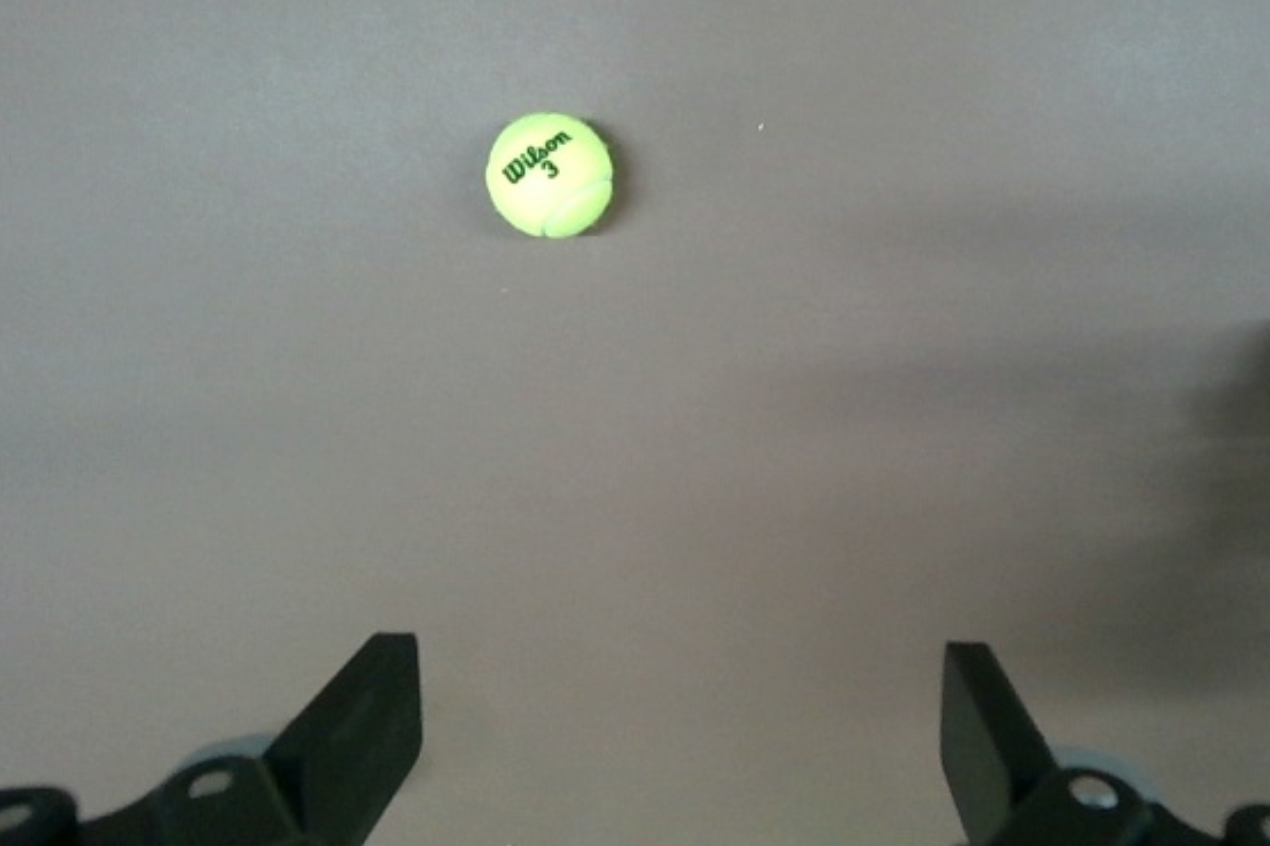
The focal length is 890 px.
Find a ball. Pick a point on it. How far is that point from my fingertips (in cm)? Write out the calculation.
Where the fingertips would meet: pixel (682, 692), depth ≈ 16.4 cm
Ball: pixel (549, 177), depth ≈ 46.8 cm
Ahead = object depth - fingertip depth = 46.8 - 16.4 = 30.4 cm
Right of the fingertips ≈ -8.9 cm
Down from the fingertips ≈ -15.6 cm
Straight-line distance = √(ahead² + right² + down²) = √(30.4² + (-8.9)² + (-15.6)²) = 35.3 cm
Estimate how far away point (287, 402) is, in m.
0.556
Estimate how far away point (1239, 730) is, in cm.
62.2
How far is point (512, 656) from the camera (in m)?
0.599
